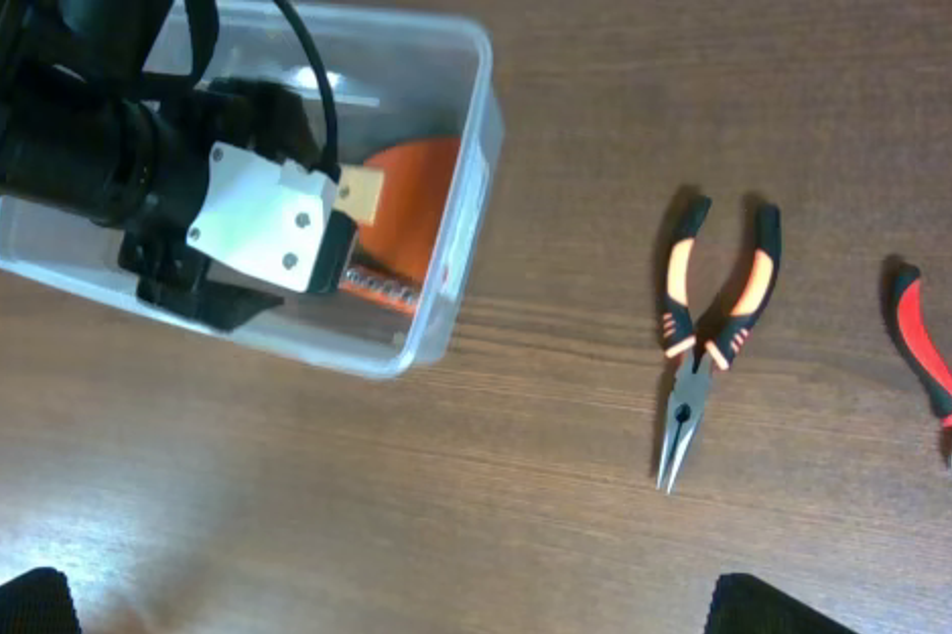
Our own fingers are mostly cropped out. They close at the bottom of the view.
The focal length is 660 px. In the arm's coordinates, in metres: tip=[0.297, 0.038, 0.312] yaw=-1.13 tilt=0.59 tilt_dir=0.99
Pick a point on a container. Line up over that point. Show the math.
Container: pixel (406, 59)
Going straight down, the gripper lands at: (568, 454)
Offset right in the image ≈ -0.080 m
Offset up in the image ≈ 0.224 m
Image right, in the arm's axes = (cos(yaw), sin(yaw)) = (cos(-1.13), sin(-1.13)) = (0.427, -0.904)
Image up, in the arm's axes = (-sin(yaw), cos(yaw)) = (0.904, 0.427)
Move = offset right · image right + offset up · image up = -0.080 · (0.427, -0.904) + 0.224 · (0.904, 0.427) = (0.168, 0.168) m
Goal = tip + move = (0.297, 0.038) + (0.168, 0.168) = (0.465, 0.206) m
Length of the move = √(0.168² + 0.168²) = 0.238 m
Lined up before the move (within 0.02 m)? 0.238 ≥ 0.02, so no
